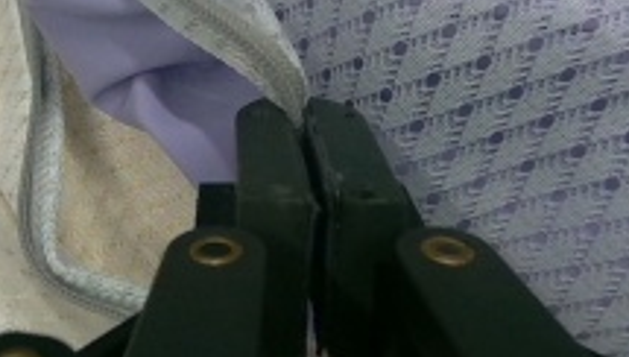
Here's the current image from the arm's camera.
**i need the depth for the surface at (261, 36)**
Maybe 10.8 cm.

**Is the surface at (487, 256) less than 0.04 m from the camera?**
Nope

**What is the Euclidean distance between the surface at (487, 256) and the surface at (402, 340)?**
That's roughly 1.4 cm.

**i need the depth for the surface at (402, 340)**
Close to 7.6 cm.

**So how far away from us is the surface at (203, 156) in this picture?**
12.6 cm from the camera.

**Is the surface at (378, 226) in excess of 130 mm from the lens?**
Nope

